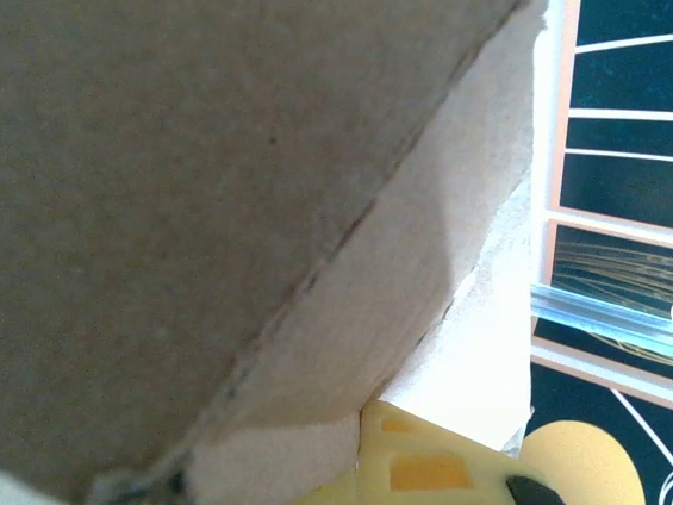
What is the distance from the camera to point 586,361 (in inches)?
28.92

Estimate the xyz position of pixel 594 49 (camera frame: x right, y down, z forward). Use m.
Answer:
(0.198, -0.155, 0.353)

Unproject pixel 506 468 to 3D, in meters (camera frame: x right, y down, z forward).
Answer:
(0.024, 0.030, 0.065)

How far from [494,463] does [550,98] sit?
1.382 ft

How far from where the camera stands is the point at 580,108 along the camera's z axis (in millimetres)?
411

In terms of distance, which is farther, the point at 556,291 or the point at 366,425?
the point at 556,291

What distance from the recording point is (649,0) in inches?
12.01

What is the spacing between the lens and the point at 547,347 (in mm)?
764

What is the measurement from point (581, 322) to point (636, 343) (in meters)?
0.082

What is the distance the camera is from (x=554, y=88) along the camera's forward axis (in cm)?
40.3

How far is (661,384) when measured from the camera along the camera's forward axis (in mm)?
688

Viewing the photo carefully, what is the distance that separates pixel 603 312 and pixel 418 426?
777mm

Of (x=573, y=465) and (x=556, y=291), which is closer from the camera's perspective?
(x=573, y=465)

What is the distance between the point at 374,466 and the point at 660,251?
616mm

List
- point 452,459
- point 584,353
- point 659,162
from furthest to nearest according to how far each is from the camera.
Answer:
point 584,353, point 659,162, point 452,459

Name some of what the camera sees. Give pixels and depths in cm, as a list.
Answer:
- patterned wall (646, 107): 38.0 cm

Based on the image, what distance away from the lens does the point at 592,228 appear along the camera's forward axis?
0.566m

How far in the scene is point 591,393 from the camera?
0.714 meters
